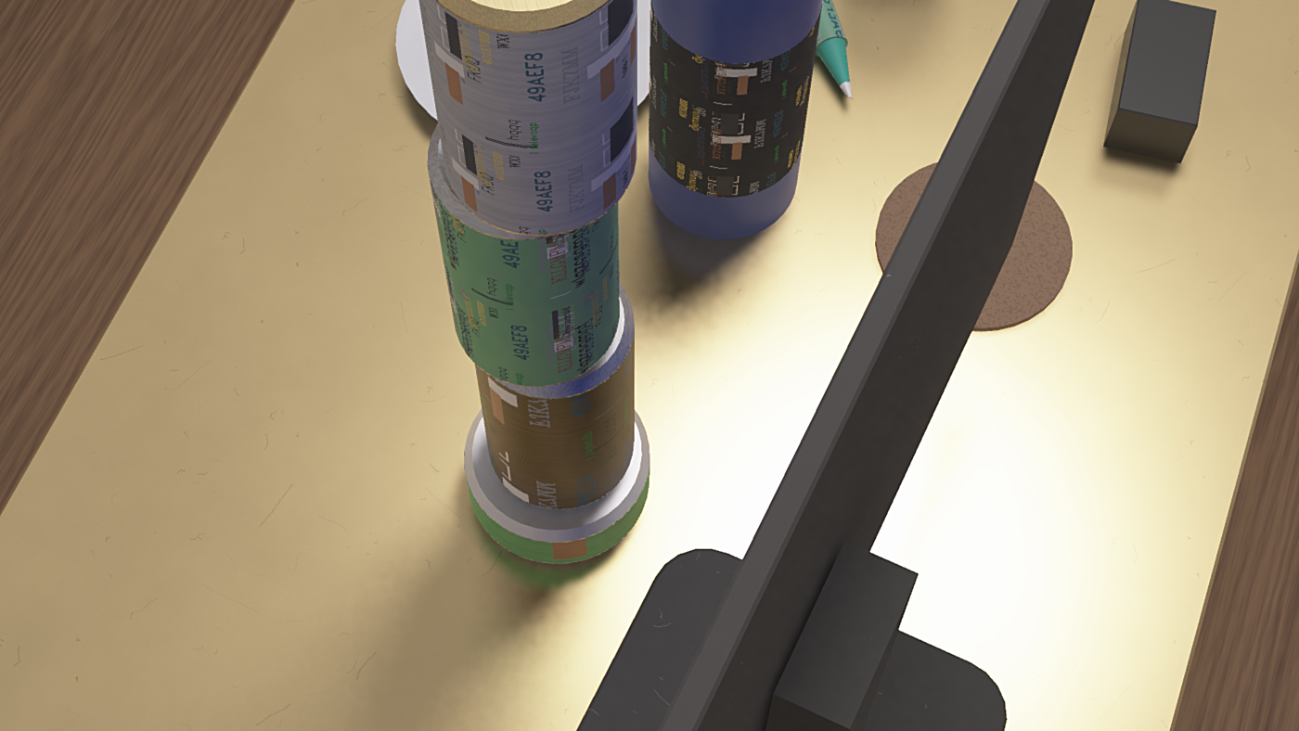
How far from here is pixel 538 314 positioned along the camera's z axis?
72.1 cm

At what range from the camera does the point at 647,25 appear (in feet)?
3.390

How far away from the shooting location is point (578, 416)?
2.625 ft

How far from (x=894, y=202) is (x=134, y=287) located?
380 mm

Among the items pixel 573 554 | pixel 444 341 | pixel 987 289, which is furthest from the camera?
pixel 444 341

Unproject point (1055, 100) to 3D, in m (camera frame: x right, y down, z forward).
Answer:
(0.151, -0.099, 0.740)

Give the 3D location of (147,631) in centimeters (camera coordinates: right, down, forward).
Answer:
(-22.7, 12.0, 89.6)

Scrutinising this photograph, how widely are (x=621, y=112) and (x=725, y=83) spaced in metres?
0.253

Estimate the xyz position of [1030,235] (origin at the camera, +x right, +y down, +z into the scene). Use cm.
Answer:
(19.0, -6.5, 98.9)

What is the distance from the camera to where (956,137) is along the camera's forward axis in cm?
51.3

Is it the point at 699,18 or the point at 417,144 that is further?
the point at 417,144

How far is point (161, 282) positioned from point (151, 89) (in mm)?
986

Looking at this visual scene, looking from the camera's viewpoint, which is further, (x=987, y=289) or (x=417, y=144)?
(x=417, y=144)

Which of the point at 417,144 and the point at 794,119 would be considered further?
the point at 417,144

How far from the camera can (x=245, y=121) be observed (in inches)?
40.20

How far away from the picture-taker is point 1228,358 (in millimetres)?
963

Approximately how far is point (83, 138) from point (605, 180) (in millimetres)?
1348

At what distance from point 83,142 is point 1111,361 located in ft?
3.972

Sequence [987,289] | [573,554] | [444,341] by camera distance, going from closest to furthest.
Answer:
1. [987,289]
2. [573,554]
3. [444,341]

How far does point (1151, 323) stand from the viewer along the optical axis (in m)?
0.972

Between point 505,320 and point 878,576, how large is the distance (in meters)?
0.187

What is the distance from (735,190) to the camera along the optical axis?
0.950 m

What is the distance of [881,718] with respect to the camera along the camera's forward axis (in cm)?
87.0
